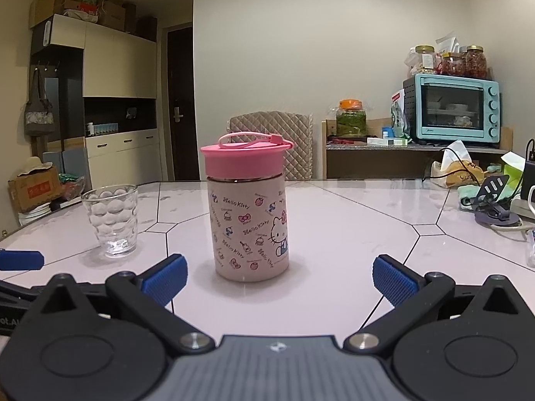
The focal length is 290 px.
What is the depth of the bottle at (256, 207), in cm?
30.5
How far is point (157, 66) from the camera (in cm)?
298.6
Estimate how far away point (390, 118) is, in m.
1.40
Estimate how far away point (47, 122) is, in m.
1.79
